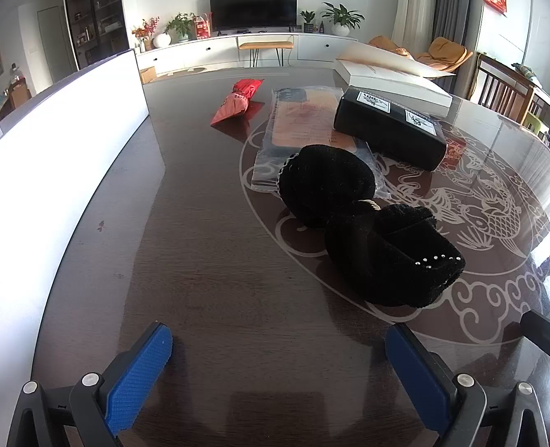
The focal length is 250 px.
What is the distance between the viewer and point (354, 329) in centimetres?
11.8

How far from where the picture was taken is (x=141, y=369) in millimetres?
77

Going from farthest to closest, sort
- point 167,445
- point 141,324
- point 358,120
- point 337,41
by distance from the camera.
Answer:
1. point 337,41
2. point 358,120
3. point 141,324
4. point 167,445

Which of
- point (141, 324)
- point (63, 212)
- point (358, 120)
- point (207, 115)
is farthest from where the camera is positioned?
point (207, 115)

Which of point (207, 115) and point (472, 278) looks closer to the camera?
point (472, 278)

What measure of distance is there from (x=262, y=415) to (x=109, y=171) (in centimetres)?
25.4

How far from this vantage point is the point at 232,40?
6.995ft

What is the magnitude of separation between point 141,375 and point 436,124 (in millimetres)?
296

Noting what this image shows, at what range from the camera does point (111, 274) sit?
0.141 m

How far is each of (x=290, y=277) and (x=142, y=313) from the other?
87mm

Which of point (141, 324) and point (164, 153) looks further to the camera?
point (164, 153)

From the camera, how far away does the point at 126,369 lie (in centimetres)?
6.9

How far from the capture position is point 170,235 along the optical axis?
0.161 m

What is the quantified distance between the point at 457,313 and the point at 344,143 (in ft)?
0.534

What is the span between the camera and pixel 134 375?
0.071 m

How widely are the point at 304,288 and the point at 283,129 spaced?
0.154 metres

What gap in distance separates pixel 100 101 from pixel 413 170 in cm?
30.8

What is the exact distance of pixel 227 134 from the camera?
0.251m

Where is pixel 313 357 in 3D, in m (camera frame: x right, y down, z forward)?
(0.018, 0.063, 0.109)

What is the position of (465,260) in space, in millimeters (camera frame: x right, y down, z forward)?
(136, 21, 145)

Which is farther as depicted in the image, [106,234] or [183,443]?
[106,234]

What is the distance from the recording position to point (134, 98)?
258mm

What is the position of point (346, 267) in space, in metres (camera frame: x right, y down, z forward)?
(0.035, 0.021, 0.120)
